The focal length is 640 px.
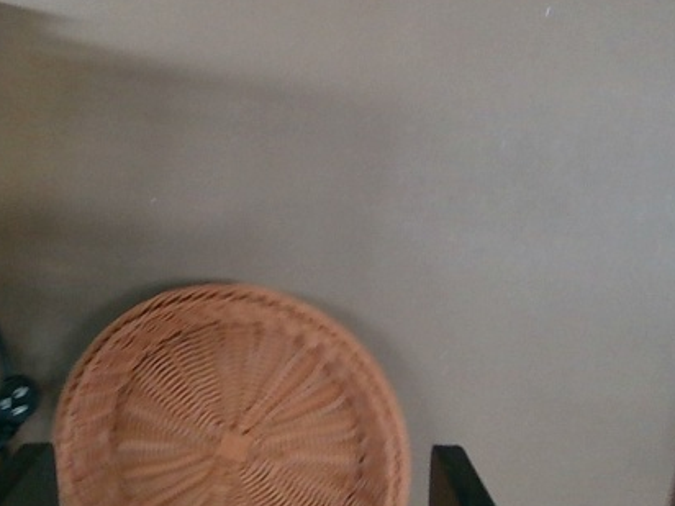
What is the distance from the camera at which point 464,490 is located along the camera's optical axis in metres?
0.12

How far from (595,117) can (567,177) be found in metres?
0.05

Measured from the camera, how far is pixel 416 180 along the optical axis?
54.1 centimetres

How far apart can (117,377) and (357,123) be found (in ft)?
0.98

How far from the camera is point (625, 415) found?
556 millimetres

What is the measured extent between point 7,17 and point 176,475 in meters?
0.43

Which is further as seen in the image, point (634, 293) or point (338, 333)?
point (634, 293)

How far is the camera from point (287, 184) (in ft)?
1.78

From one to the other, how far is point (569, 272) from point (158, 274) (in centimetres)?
35.2

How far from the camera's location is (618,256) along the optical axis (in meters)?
0.54

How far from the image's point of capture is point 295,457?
0.55 metres

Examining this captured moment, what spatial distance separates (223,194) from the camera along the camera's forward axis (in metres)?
0.55

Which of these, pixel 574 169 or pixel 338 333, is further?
pixel 574 169

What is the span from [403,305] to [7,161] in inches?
14.65

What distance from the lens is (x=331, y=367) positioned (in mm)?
534

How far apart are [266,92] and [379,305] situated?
206 millimetres

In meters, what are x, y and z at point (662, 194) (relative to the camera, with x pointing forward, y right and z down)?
(0.538, 0.267, -0.049)

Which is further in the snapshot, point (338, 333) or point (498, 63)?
point (498, 63)

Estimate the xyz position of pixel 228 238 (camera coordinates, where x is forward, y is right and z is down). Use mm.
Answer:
(548, -95, -13)

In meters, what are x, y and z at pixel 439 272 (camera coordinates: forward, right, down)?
(0.548, 0.086, 0.017)

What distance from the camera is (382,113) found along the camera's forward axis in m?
0.54
